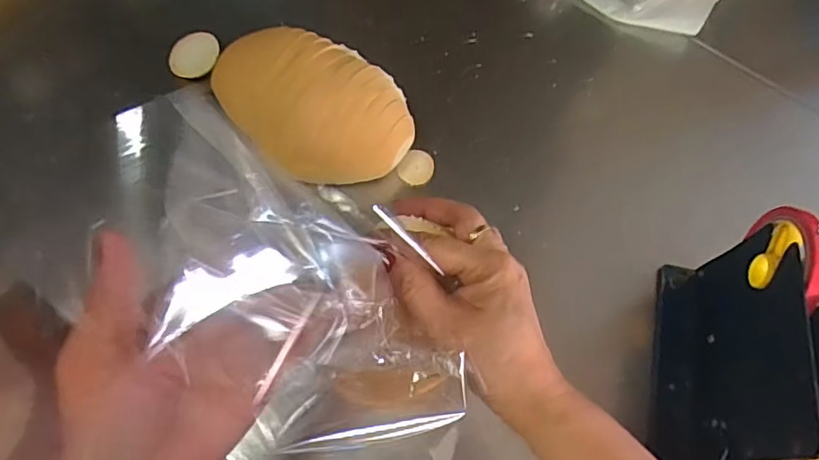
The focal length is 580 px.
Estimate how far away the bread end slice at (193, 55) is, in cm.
55.4
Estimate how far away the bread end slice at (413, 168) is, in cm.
54.1
